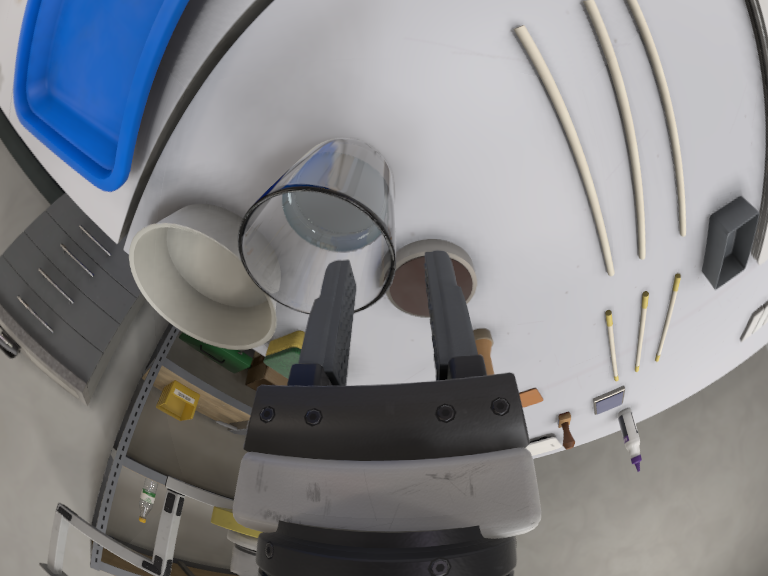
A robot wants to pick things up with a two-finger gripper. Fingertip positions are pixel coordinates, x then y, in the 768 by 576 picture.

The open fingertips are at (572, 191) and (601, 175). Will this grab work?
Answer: Yes

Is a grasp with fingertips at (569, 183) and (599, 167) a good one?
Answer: Yes

